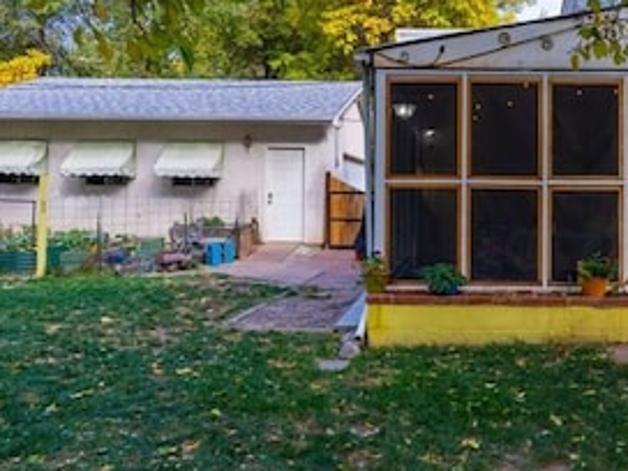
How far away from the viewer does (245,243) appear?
14.7 meters

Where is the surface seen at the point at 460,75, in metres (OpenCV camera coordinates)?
(1.42, -1.55, 6.56)

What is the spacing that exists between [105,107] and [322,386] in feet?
40.6

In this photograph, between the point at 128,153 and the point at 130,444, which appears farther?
the point at 128,153

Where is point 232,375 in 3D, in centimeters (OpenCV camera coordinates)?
(-59, 110, 595)

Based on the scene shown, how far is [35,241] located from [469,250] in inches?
380

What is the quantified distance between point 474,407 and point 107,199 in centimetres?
1298

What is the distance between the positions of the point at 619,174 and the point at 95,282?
8.14 m

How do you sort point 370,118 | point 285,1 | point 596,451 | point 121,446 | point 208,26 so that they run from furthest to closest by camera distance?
point 208,26 > point 370,118 > point 121,446 > point 596,451 > point 285,1

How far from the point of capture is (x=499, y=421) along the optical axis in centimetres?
437

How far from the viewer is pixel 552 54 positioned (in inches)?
248

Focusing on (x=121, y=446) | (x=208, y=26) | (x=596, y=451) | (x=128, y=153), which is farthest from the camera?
(x=208, y=26)

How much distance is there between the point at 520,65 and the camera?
21.0 ft

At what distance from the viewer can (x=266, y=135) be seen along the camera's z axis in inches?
611

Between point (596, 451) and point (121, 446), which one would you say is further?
point (121, 446)

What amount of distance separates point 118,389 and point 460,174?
341cm

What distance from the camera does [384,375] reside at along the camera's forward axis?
565 cm

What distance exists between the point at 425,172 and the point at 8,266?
879 centimetres

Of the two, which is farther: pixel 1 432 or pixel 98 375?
pixel 98 375

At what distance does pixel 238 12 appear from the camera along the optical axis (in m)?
22.0

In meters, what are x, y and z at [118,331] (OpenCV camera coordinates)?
(-1.91, 0.96, 7.93)

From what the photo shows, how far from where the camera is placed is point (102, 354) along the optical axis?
273 inches

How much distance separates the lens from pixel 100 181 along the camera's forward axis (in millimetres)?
16355
